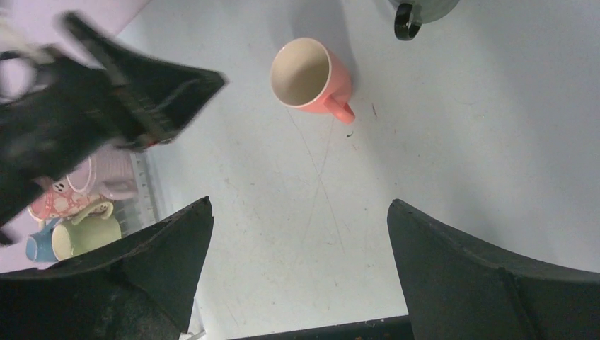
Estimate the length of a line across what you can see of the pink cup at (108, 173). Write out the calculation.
Actual size ≈ 11.3 cm
Endpoints: (68, 181), (132, 169)
Apparent size = √((132 − 68)² + (181 − 169)²) = 65 px
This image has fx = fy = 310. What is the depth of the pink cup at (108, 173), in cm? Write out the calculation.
Distance from the camera = focal length × actual size ÷ apparent size = 310 × 11.3 ÷ 65 = 53.9 cm
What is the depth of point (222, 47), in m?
0.549
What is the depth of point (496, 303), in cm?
6.7
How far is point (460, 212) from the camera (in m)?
0.366
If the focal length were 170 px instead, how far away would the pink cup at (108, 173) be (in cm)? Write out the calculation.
Distance from the camera = focal length × actual size ÷ apparent size = 170 × 11.3 ÷ 65 = 29.6 cm
